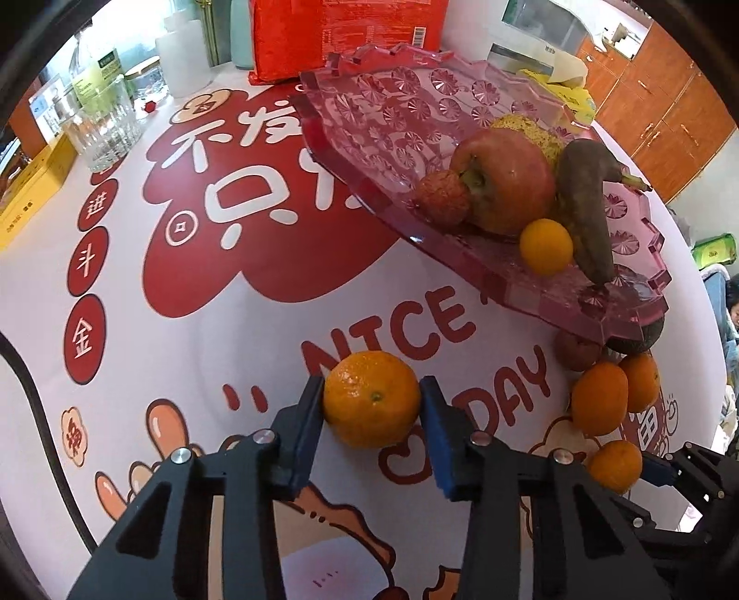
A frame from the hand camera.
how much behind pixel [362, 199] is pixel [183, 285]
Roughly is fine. About 2 inches
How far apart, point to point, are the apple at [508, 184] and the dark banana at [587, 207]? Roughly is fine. About 2 inches
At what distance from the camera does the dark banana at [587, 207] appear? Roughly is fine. About 5 inches
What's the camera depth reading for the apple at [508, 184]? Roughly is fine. About 5 inches
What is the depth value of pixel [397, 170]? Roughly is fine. About 7 inches
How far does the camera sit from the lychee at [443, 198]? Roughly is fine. About 5 inches
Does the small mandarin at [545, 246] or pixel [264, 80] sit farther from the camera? Pixel [264, 80]
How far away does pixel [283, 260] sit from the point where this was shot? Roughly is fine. About 6 inches
